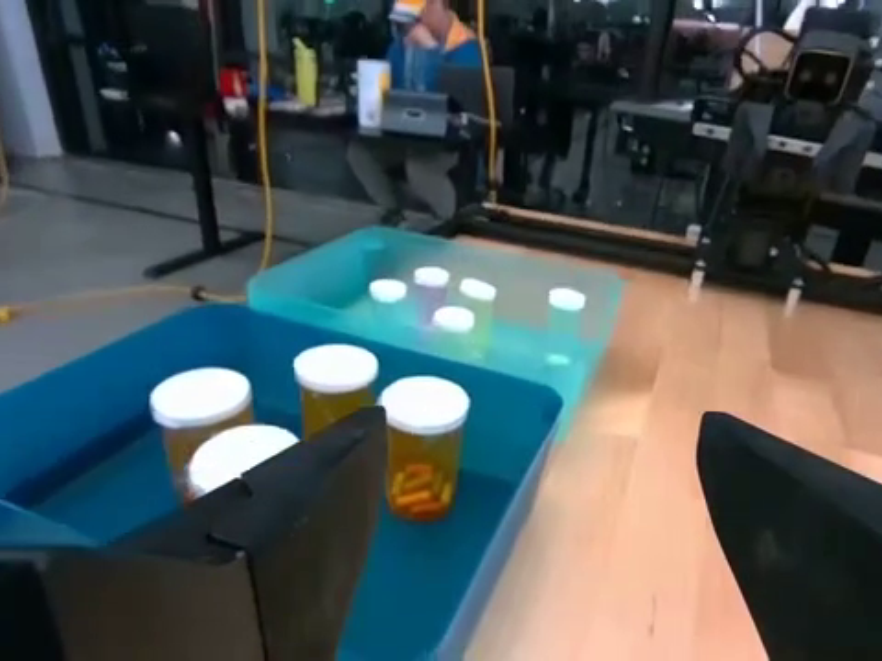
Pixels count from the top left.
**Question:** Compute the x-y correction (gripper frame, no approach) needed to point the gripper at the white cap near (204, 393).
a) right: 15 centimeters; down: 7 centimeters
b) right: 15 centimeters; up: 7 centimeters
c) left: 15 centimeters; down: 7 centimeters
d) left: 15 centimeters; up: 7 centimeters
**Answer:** c

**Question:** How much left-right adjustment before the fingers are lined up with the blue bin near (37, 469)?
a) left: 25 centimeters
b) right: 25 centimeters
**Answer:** a

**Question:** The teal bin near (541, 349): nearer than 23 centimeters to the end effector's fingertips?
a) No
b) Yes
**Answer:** a

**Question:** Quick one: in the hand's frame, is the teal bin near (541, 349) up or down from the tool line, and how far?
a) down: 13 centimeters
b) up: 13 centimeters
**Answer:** a

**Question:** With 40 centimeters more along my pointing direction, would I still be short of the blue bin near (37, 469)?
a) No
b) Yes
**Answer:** a

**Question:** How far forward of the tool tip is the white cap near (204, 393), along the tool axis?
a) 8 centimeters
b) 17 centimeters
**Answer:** b

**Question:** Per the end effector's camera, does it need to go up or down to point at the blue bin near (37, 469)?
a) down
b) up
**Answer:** a

